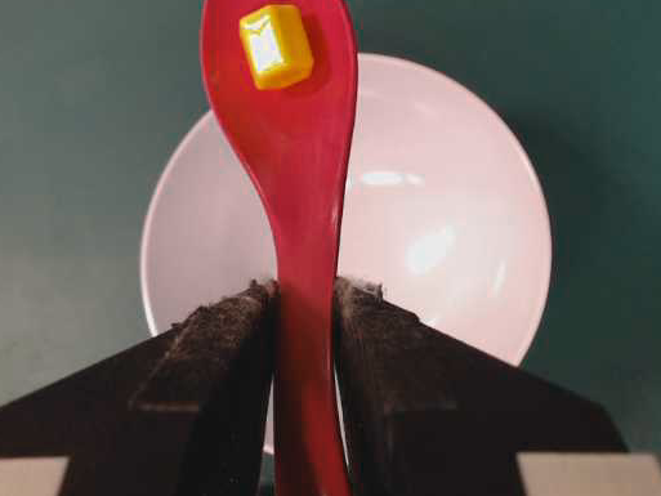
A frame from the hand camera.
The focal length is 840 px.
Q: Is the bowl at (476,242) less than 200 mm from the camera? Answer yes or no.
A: no
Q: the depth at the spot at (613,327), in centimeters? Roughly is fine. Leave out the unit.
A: 34
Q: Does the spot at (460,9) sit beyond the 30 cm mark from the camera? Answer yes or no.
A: yes
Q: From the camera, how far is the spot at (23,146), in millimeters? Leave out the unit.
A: 412
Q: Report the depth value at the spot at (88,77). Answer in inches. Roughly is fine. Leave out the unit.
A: 16
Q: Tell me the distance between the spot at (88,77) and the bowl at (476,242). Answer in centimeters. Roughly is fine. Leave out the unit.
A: 21
